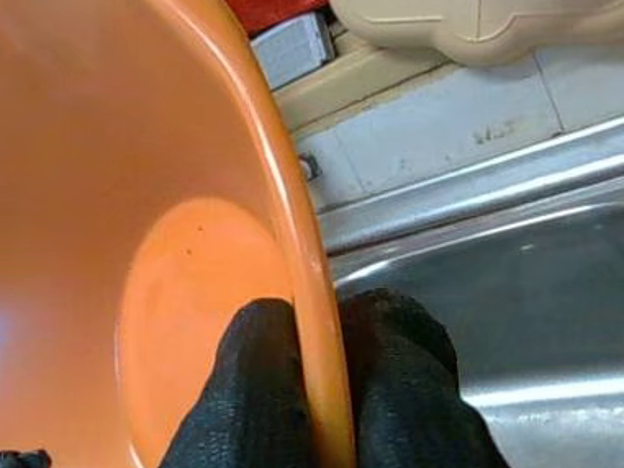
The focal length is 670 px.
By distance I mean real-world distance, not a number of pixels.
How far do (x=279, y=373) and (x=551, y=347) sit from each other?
0.489m

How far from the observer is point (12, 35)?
149 millimetres

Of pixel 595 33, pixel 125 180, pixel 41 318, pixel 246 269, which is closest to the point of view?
pixel 246 269

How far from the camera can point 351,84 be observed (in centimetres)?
60.1

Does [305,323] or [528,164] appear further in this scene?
[528,164]

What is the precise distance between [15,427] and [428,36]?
430 millimetres

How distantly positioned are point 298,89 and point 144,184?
1.580 feet

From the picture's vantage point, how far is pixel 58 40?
0.468ft

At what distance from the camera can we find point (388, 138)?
0.597m

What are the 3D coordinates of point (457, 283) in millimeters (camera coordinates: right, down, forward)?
(113, 40, 528)

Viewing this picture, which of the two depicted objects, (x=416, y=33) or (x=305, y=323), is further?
(x=416, y=33)

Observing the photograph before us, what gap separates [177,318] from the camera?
0.574 ft

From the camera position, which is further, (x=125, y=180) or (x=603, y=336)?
(x=603, y=336)

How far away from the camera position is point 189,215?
0.167m

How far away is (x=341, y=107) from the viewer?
2.019 feet

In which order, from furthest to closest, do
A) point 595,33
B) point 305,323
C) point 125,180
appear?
1. point 595,33
2. point 125,180
3. point 305,323

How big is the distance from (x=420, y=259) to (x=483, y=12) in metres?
0.190

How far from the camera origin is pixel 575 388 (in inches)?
20.38

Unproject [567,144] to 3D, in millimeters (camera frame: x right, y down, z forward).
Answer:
(192, -67, 517)

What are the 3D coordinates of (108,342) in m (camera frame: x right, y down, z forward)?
(-0.064, 0.034, 0.202)

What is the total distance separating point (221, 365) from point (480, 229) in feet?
1.503

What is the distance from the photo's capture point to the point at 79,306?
0.204 meters

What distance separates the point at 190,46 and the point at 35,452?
0.488ft
